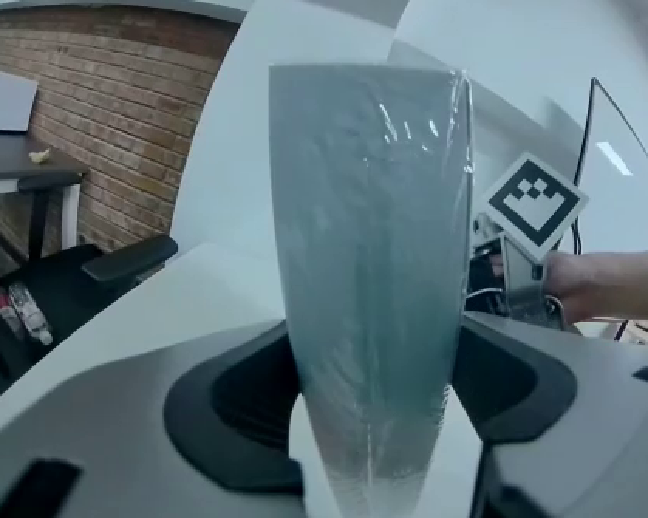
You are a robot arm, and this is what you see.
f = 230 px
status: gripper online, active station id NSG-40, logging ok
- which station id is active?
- NSG-40
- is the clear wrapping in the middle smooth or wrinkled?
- it's wrinkled, with shiny creases along the edge.
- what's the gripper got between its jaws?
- a pale blue-green item in clear plastic wrap
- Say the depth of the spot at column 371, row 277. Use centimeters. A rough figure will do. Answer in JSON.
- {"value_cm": 8}
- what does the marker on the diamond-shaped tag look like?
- it's a black and white pattern of blocky squares inside a dark border.
